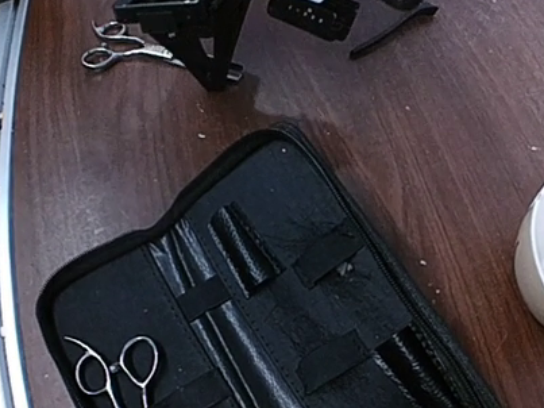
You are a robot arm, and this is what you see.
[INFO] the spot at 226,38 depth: 30.9 centimeters.
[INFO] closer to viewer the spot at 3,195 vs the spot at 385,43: The spot at 3,195.
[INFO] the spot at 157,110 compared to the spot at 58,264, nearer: The spot at 58,264.
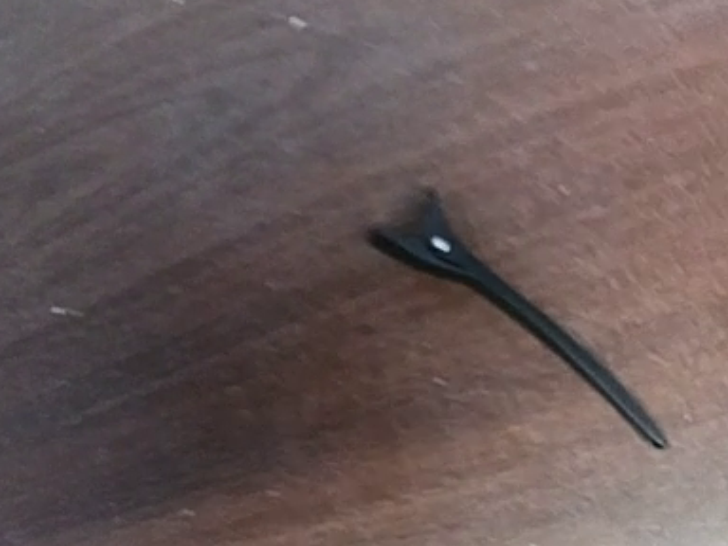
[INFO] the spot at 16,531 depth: 21.0 centimeters.
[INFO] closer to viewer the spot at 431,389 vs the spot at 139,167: The spot at 431,389.
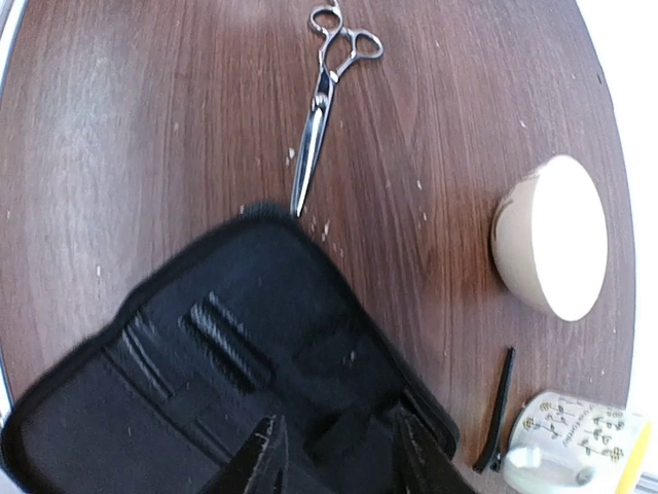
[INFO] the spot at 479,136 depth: 26.0 centimeters.
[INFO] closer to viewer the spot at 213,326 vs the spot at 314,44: The spot at 213,326.
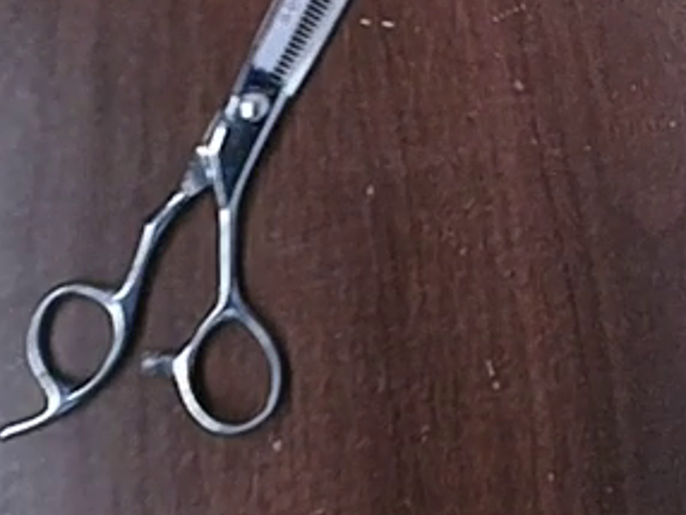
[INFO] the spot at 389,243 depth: 19.9 centimeters.
